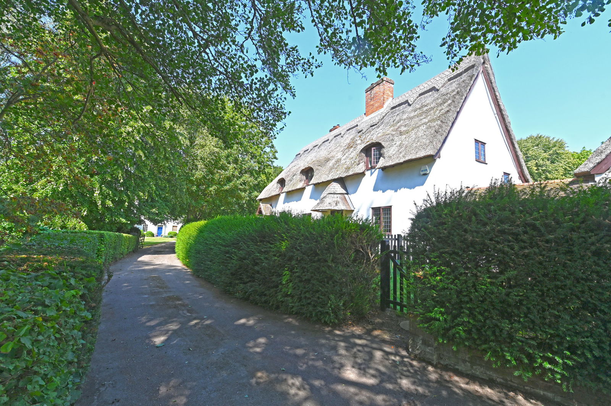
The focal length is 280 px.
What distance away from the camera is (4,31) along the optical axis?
5.48 m

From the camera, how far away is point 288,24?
19.9 feet

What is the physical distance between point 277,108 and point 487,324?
6105 millimetres

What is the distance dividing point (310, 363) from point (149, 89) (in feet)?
22.7

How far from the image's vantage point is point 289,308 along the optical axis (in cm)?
603

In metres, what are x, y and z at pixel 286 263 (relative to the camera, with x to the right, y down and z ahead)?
(-0.41, 1.30, 6.00)

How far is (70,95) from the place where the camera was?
5113 millimetres

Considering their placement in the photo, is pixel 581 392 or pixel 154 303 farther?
pixel 154 303

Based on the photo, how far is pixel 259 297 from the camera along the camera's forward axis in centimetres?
671

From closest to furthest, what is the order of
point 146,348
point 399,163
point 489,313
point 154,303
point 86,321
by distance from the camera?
point 86,321, point 489,313, point 146,348, point 154,303, point 399,163

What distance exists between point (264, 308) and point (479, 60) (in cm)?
1754

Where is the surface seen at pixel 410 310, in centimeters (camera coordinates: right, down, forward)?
(163, 167, 431)

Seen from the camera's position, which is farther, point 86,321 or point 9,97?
point 9,97

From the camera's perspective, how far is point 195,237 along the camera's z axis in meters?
12.5

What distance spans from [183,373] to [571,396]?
4.67 meters

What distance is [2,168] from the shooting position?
26.0ft

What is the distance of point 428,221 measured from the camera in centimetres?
429

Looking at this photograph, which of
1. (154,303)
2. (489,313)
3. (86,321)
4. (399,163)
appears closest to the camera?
(86,321)

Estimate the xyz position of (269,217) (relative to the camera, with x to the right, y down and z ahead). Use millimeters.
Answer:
(-993, 405, 7645)

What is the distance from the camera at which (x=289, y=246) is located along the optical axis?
5949mm

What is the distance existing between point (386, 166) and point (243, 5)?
35.6 ft

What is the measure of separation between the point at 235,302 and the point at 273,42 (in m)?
6.35

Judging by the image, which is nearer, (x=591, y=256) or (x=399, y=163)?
(x=591, y=256)
